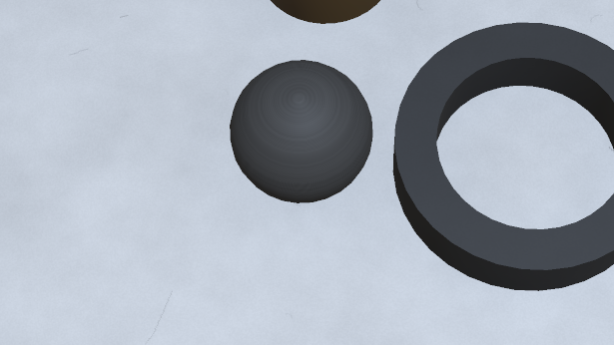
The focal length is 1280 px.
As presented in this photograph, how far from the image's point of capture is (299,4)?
549 millimetres

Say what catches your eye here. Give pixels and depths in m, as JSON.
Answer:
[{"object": "ball", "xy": [301, 131], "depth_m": 0.482}]

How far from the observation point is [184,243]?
0.522 m

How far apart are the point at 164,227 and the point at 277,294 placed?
55 millimetres

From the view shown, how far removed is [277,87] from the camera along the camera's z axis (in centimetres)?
48.9

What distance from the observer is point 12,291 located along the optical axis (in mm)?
516

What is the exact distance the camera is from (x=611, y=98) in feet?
1.694

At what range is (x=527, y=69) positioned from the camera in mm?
534

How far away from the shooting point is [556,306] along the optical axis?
1.659ft

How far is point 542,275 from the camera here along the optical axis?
49.3cm

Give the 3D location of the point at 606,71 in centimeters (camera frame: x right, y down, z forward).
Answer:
(12.2, -4.1, 52.2)

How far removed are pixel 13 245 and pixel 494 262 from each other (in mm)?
195

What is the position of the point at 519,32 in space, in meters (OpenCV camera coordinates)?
(0.088, -0.058, 0.531)
